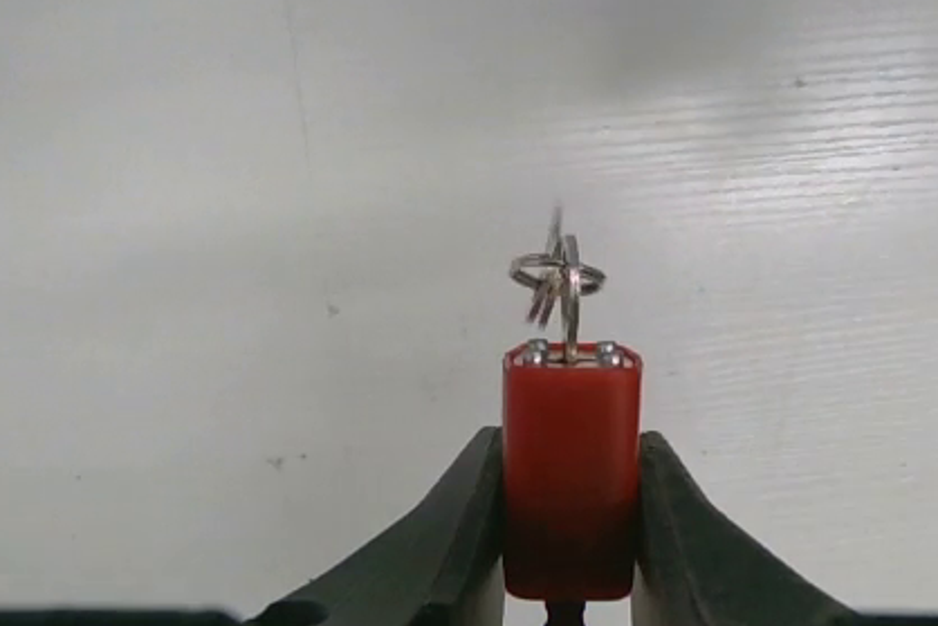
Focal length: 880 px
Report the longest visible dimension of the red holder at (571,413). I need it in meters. 0.031 meters
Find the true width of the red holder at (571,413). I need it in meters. 0.017 meters
